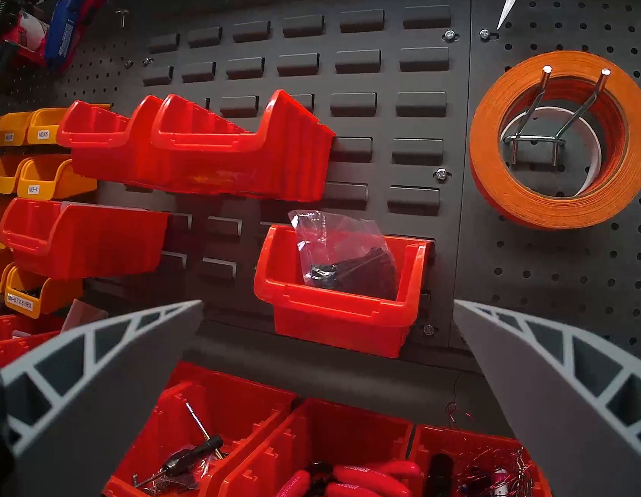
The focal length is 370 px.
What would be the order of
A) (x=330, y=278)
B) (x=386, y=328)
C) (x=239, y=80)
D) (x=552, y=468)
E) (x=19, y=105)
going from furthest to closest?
1. (x=19, y=105)
2. (x=239, y=80)
3. (x=330, y=278)
4. (x=386, y=328)
5. (x=552, y=468)

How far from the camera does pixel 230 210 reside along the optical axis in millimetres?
438

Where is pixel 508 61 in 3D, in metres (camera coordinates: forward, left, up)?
(0.336, -0.190, 0.185)

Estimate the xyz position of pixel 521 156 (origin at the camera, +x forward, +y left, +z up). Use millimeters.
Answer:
(332, -192, 85)

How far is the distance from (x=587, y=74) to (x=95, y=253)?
0.45 m

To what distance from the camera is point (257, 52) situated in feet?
1.42

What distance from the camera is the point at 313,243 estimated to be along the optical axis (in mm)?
266

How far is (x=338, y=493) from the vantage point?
249mm

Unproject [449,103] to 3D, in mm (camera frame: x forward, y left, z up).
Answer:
(356, -132, 146)

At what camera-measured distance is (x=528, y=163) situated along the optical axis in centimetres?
33.0

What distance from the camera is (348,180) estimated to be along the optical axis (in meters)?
0.39

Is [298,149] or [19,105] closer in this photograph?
[298,149]

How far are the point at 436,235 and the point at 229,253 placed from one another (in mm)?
234

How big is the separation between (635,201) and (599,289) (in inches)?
3.43

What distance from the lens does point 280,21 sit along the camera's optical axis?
0.42 m

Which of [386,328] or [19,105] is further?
[19,105]

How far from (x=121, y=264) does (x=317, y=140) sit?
25.8cm

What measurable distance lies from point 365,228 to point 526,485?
0.23 meters

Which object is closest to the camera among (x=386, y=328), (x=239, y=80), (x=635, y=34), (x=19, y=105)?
(x=386, y=328)

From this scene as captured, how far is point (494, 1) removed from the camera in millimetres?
339

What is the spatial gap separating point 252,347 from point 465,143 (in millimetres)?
319

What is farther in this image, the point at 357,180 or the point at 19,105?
the point at 19,105

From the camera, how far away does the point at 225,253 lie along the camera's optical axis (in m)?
0.44
